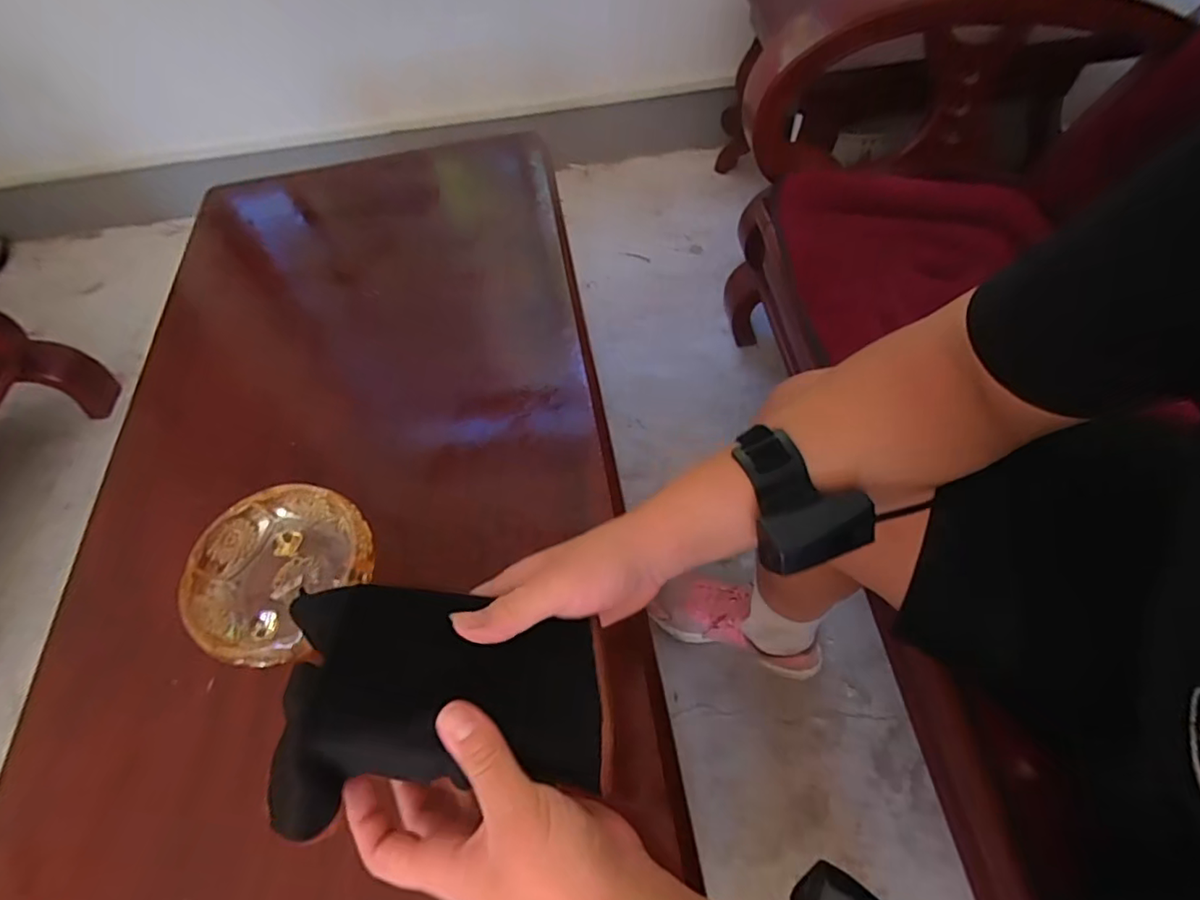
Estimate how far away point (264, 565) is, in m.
0.45
